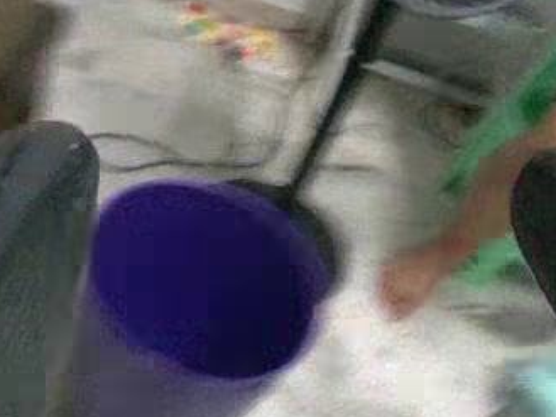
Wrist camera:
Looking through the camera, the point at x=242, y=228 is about 892 millimetres away.
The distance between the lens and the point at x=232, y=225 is 894 millimetres.
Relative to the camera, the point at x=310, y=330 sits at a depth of 798 millimetres.
